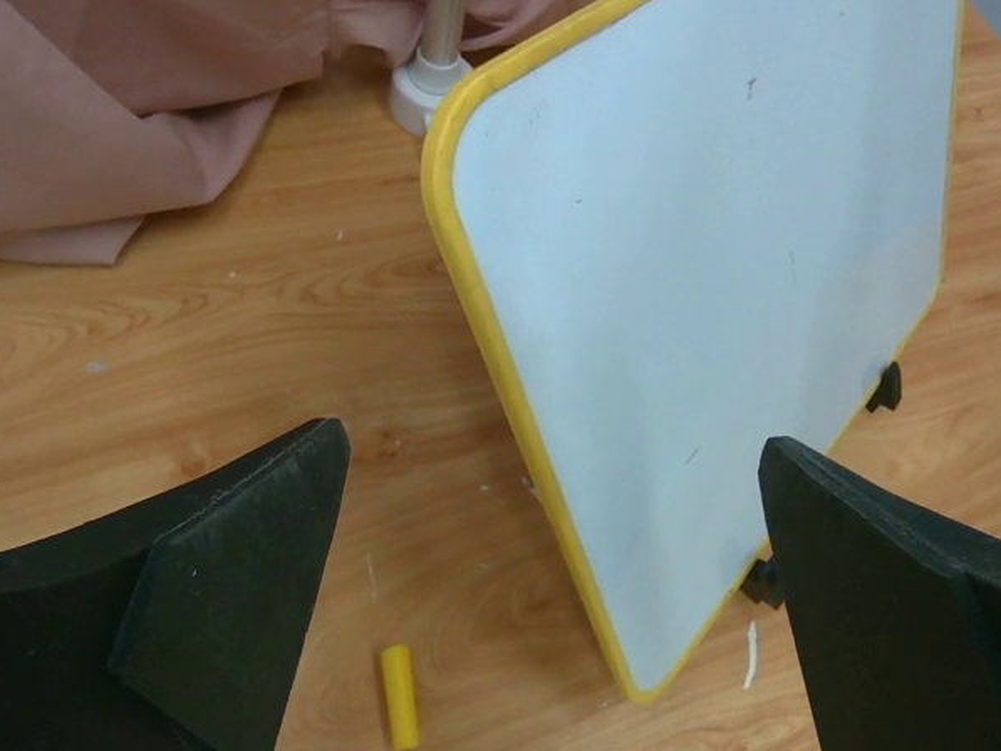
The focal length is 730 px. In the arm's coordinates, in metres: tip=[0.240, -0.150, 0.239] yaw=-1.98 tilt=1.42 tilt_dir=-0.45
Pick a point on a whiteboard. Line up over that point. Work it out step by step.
Whiteboard: at (686, 156)
Spot straight below the gripper: (448, 635)
Offset right in the picture ≈ 0.045 m
Offset up in the picture ≈ 0.111 m
Picture right, in the arm's axes = (cos(yaw), sin(yaw)) = (cos(-1.98), sin(-1.98)) = (-0.398, -0.917)
Picture up, in the arm's axes = (-sin(yaw), cos(yaw)) = (0.917, -0.398)
Move = offset right · picture right + offset up · picture up = 0.045 · (-0.398, -0.917) + 0.111 · (0.917, -0.398) = (0.084, -0.085) m
Target = tip + move = (0.240, -0.150) + (0.084, -0.085) = (0.324, -0.235) m
Distance to move = √(0.084² + (-0.085)²) = 0.120 m
Already lined up (within 0.02 m)? 0.120 ≥ 0.02, so no
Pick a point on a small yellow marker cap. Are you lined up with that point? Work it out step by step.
Small yellow marker cap: at (396, 659)
Spot straight below the gripper: (448, 635)
Offset right in the picture ≈ -0.022 m
Offset up in the picture ≈ -0.014 m
Picture right, in the arm's axes = (cos(yaw), sin(yaw)) = (cos(-1.98), sin(-1.98)) = (-0.398, -0.917)
Picture up, in the arm's axes = (-sin(yaw), cos(yaw)) = (0.917, -0.398)
Move = offset right · picture right + offset up · picture up = -0.022 · (-0.398, -0.917) + (-0.014) · (0.917, -0.398) = (-0.004, 0.026) m
Target = tip + move = (0.240, -0.150) + (-0.004, 0.026) = (0.236, -0.124) m
Distance to move = √((-0.004)² + 0.026²) = 0.026 m
Lined up (within 0.02 m)? 0.026 ≥ 0.02, so no
